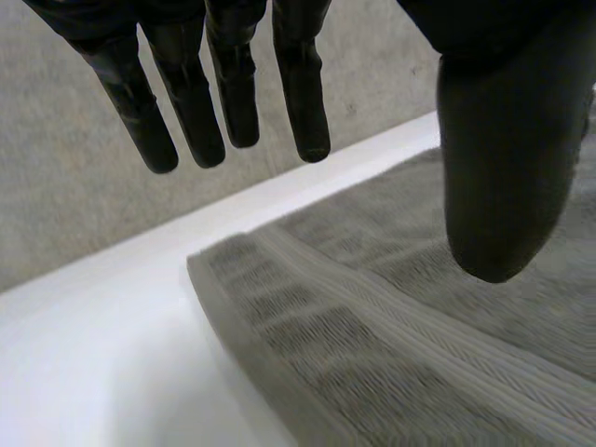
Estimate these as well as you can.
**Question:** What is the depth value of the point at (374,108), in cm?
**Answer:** Approximately 79.6cm.

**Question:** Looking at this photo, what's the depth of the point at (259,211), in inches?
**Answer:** Approximately 21.2in.

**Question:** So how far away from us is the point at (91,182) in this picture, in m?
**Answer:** Approximately 0.553m.

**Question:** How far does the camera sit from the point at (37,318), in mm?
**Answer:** Approximately 395mm.

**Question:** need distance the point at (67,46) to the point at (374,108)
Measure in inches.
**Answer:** Approximately 22.4in.

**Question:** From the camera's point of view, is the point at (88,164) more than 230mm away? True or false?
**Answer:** True.

